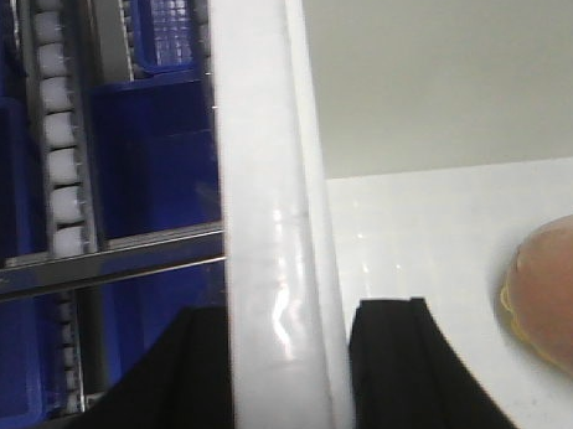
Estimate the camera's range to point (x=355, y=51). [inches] 9.7 inches.
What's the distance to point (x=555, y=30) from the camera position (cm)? I'd estimate 25.0 centimeters.
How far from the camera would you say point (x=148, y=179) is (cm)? That's 101.8 centimeters.
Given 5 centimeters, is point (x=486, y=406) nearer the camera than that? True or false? False.
